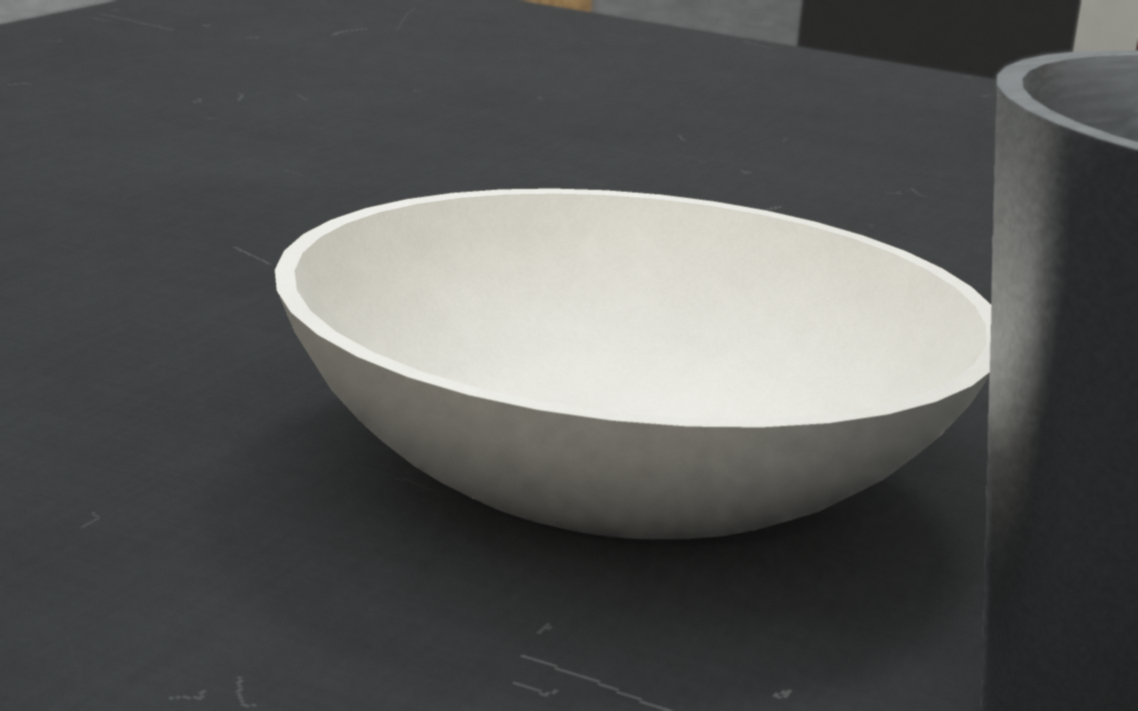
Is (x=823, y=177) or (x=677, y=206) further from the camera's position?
(x=823, y=177)

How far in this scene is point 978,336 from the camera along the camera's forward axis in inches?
12.64

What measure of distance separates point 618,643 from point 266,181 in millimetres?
233

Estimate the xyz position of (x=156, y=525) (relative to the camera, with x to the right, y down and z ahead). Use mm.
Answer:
(-61, 25, 301)

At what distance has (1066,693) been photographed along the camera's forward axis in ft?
0.784

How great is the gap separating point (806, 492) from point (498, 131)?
276mm

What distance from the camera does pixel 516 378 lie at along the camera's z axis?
357 millimetres

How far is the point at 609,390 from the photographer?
35.8 centimetres

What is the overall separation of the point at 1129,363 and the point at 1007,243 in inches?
0.90

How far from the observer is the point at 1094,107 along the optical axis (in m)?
0.259

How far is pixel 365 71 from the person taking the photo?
60.3 cm

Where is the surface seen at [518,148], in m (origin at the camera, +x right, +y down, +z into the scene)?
(-0.013, -0.054, 0.530)

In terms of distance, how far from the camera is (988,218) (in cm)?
50.3

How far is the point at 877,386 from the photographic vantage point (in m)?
0.342

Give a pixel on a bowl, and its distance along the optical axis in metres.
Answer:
(635, 347), 0.367 metres

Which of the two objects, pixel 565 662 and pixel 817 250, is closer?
pixel 565 662

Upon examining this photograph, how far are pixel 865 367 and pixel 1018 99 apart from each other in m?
0.123

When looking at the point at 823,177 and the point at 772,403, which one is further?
the point at 823,177
